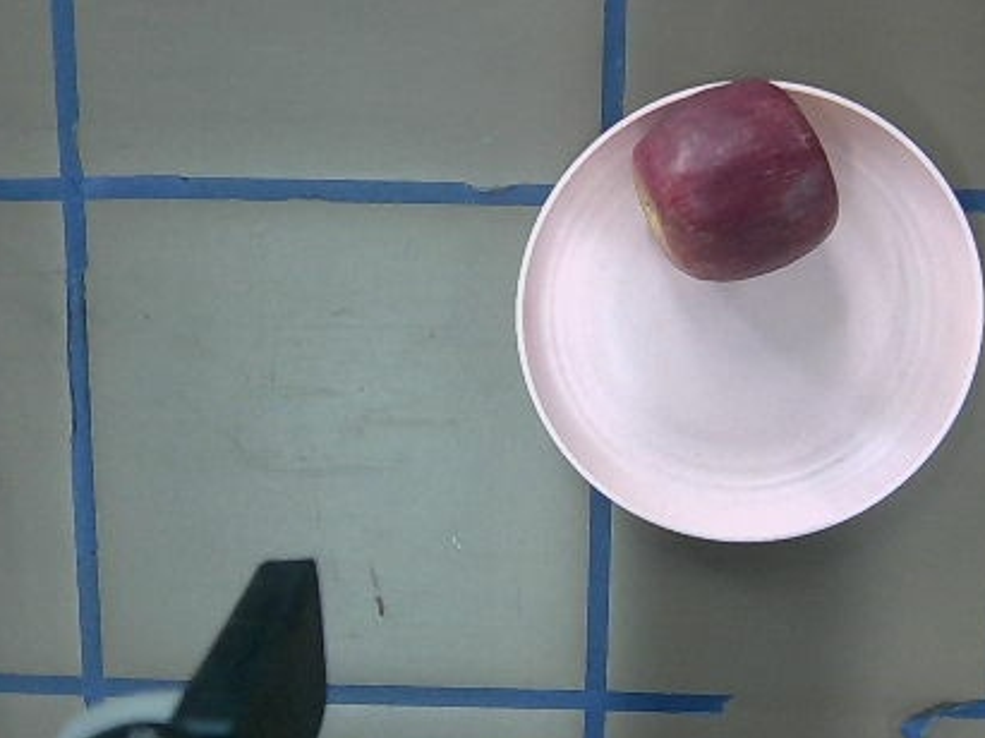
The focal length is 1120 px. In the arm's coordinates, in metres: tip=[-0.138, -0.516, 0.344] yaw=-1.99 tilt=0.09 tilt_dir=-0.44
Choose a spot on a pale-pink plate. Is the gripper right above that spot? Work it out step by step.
Pale-pink plate: pixel (756, 408)
Spot straight below the gripper: (618, 312)
Gap right in the picture ≈ 0.061 m
Gap up in the picture ≈ -0.044 m
Picture right, in the arm's axes = (cos(yaw), sin(yaw)) = (cos(-1.99), sin(-1.99)) = (-0.407, -0.913)
Picture up, in the arm's axes = (-sin(yaw), cos(yaw)) = (0.913, -0.407)
Move = gap right × picture right + gap up × picture up = 0.061 × (-0.407, -0.913) + (-0.044) × (0.913, -0.407) = (-0.065, -0.038) m
Goal = tip + move = (-0.138, -0.516) + (-0.065, -0.038) = (-0.203, -0.554) m
Distance to move = √((-0.065)² + (-0.038)²) = 0.075 m
Lined up (within 0.02 m)? 0.075 ≥ 0.02, so no
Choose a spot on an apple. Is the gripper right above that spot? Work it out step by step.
Apple: pixel (734, 176)
Spot straight below the gripper: (618, 312)
Gap right in the picture ≈ 0.042 m
Gap up in the picture ≈ 0.059 m
Picture right, in the arm's axes = (cos(yaw), sin(yaw)) = (cos(-1.99), sin(-1.99)) = (-0.407, -0.913)
Picture up, in the arm's axes = (-sin(yaw), cos(yaw)) = (0.913, -0.407)
Move = gap right × picture right + gap up × picture up = 0.042 × (-0.407, -0.913) + 0.059 × (0.913, -0.407) = (0.037, -0.062) m
Goal = tip + move = (-0.138, -0.516) + (0.037, -0.062) = (-0.101, -0.578) m
Distance to move = √(0.037² + (-0.062)²) = 0.072 m
Lined up (within 0.02 m)? 0.072 ≥ 0.02, so no
